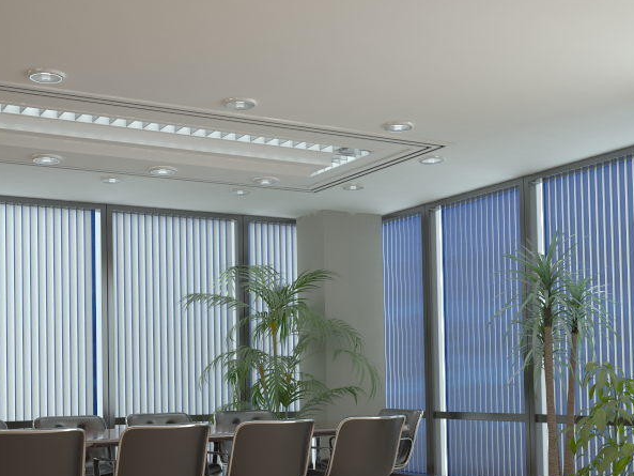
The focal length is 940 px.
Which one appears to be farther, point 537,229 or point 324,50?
point 537,229

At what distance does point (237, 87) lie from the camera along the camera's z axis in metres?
6.27

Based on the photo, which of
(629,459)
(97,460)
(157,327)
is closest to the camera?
(97,460)

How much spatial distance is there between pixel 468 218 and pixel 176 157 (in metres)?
3.74

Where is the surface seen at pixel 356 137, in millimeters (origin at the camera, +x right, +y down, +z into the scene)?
(308, -779, 7579)

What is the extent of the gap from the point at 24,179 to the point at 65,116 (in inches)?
82.3

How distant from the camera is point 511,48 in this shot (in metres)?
5.72

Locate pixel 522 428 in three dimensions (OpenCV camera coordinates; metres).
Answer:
(2.00, 1.85, 9.13)

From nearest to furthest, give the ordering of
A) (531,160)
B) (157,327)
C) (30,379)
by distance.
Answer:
(531,160)
(30,379)
(157,327)

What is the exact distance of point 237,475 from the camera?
655 cm

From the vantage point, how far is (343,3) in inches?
196

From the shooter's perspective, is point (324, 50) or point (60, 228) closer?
point (324, 50)

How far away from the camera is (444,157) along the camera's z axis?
8.36 metres

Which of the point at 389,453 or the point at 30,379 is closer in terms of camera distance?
the point at 389,453

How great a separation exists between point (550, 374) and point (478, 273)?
7.82ft

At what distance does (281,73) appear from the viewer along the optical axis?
237 inches

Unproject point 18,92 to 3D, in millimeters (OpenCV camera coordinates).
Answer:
(-1942, -940, 6218)

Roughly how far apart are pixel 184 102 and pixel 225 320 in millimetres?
4508

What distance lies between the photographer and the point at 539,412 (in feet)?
29.0

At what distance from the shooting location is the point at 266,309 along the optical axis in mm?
10969

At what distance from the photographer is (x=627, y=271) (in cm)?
824

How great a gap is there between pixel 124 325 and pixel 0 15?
5.51m

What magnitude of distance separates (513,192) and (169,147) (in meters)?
3.77
